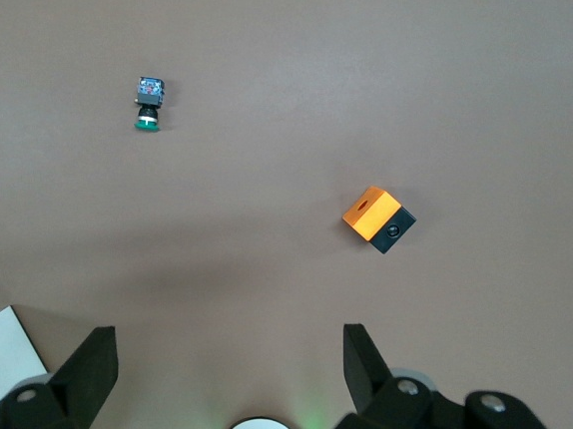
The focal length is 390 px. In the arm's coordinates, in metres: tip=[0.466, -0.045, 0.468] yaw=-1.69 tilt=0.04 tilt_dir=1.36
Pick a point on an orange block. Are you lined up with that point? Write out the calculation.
Orange block: pixel (376, 205)
Spot straight below the gripper: (257, 194)
Gap right in the image ~ 0.175 m
Gap up in the image ~ -0.007 m
Image right, in the arm's axes = (cos(yaw), sin(yaw)) = (cos(-1.69), sin(-1.69)) = (-0.119, -0.993)
Image up, in the arm's axes = (-sin(yaw), cos(yaw)) = (0.993, -0.119)
Move = gap right * image right + gap up * image up = 0.175 * (-0.119, -0.993) + (-0.007) * (0.993, -0.119) = (-0.028, -0.173) m
New position = tip + move = (0.466, -0.045) + (-0.028, -0.173) = (0.438, -0.218) m
Length of the move = sqrt((-0.028)**2 + (-0.173)**2) = 0.175 m
Lined up (within 0.02 m)? 0.175 >= 0.02, so no
